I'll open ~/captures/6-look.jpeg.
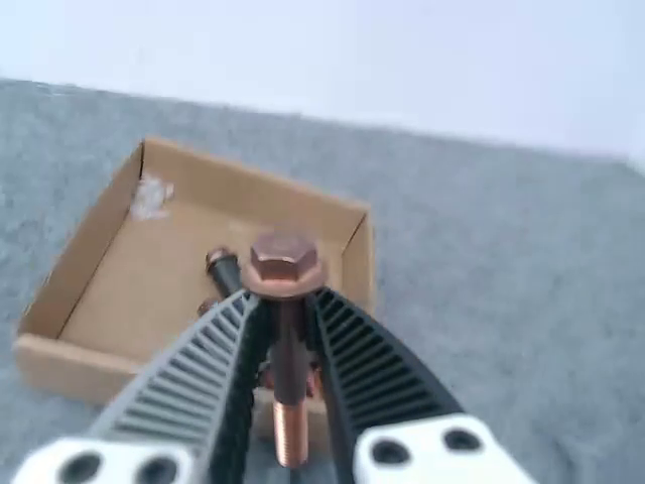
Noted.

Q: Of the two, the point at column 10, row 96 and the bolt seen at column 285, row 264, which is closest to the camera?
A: The bolt seen at column 285, row 264
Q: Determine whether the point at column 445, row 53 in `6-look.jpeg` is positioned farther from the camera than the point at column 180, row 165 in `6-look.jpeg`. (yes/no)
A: Yes
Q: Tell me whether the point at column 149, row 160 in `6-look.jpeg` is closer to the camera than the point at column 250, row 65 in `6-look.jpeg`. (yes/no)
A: Yes
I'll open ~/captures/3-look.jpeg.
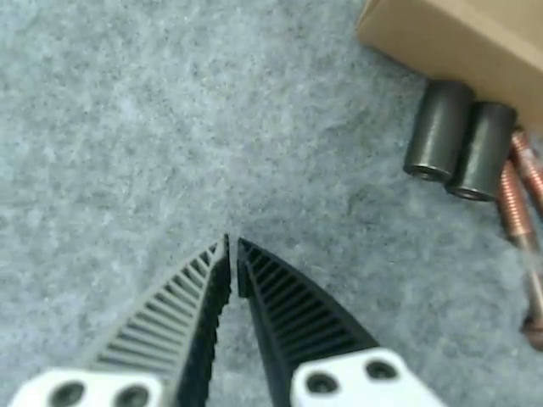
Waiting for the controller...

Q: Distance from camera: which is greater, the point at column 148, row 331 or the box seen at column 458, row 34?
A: The box seen at column 458, row 34
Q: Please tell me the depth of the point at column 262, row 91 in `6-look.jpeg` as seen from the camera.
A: 42 centimetres
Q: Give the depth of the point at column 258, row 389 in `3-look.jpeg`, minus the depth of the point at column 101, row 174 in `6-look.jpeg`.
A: -18 centimetres
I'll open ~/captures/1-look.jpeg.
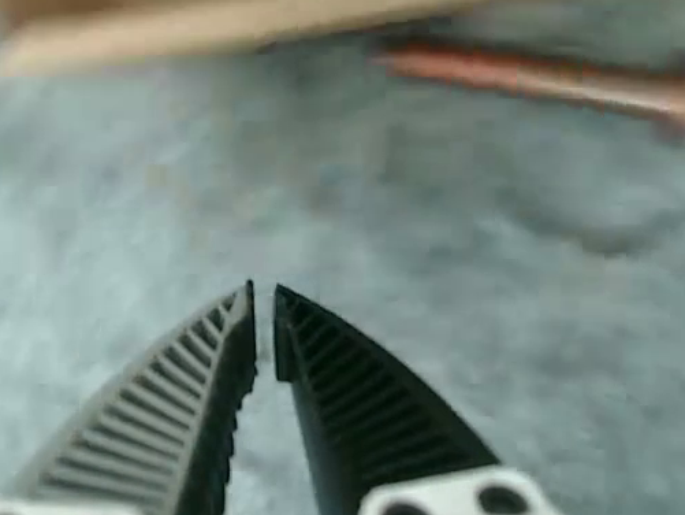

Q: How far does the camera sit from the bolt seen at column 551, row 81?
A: 14 centimetres
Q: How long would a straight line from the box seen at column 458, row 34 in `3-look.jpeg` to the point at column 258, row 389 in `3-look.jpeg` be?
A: 14 centimetres
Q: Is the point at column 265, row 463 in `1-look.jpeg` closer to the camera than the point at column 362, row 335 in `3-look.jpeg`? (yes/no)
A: No
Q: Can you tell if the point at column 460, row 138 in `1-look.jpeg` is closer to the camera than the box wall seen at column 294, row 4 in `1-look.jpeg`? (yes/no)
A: No
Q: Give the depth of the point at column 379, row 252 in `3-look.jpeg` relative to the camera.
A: 15 centimetres
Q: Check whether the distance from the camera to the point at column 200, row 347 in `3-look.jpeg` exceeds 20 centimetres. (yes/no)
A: No
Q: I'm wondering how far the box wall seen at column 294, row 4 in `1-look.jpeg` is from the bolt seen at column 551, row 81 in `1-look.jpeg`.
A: 7 centimetres
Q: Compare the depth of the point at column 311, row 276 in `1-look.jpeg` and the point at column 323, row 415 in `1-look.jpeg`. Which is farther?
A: The point at column 311, row 276 in `1-look.jpeg`
